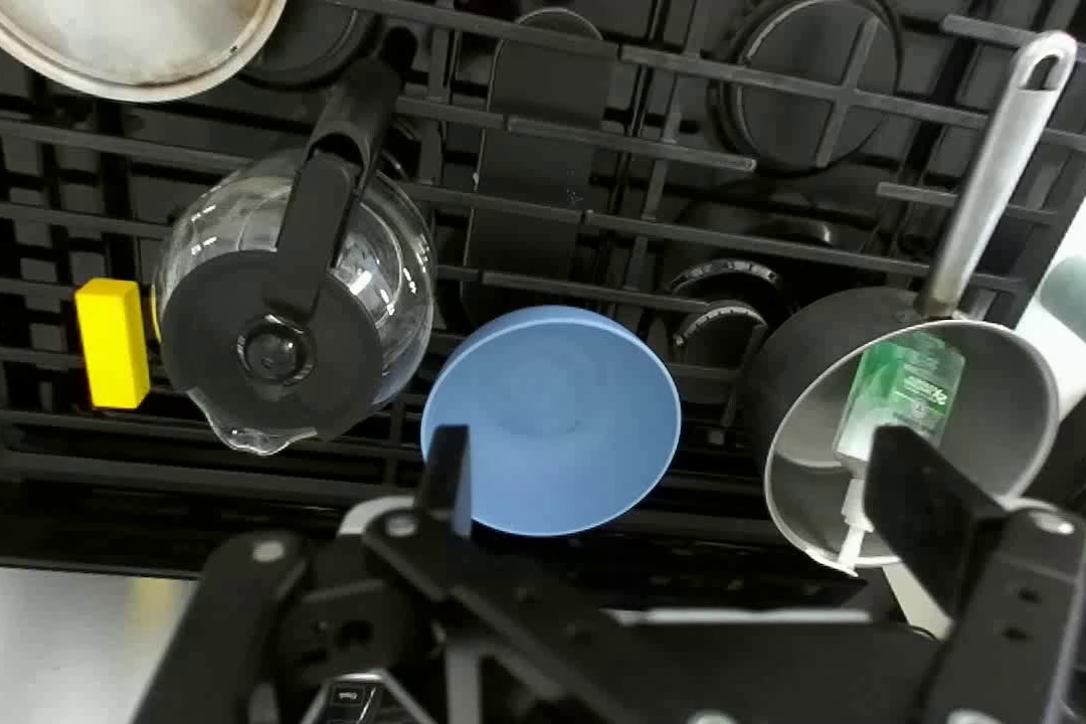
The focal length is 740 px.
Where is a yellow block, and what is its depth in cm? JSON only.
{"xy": [113, 345], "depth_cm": 46.6}
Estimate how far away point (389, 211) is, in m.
0.386
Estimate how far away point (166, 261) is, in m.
0.370
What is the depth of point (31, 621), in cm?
47.5
